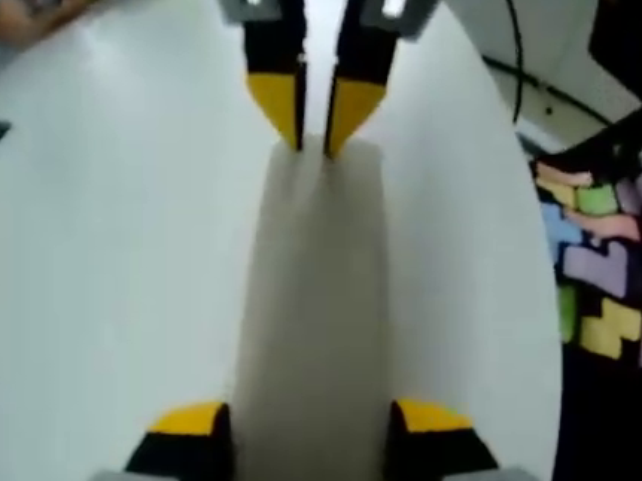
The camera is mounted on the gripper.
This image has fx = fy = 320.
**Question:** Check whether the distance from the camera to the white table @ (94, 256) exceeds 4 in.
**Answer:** Yes

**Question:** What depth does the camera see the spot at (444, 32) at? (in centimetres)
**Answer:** 32.7 cm

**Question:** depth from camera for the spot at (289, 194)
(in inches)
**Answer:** 5.5 in

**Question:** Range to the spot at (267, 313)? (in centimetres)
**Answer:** 11.3 cm

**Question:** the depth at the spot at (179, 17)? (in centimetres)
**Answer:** 35.1 cm

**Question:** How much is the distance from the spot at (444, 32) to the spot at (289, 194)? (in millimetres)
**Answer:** 370 mm

